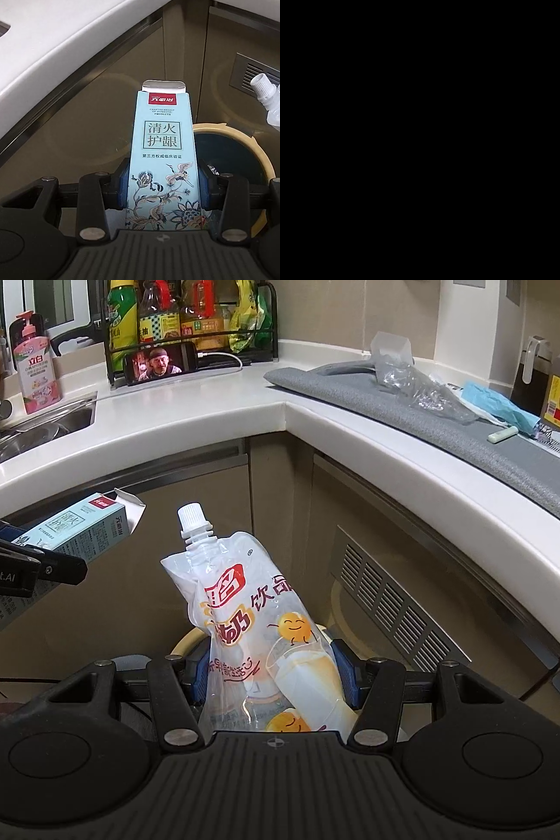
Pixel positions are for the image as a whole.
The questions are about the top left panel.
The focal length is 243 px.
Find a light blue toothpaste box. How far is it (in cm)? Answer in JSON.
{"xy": [164, 145], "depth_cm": 14.2}
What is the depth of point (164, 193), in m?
0.120
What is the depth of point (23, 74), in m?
0.193
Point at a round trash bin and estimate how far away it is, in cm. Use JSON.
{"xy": [241, 148], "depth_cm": 53.1}
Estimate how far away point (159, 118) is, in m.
0.159
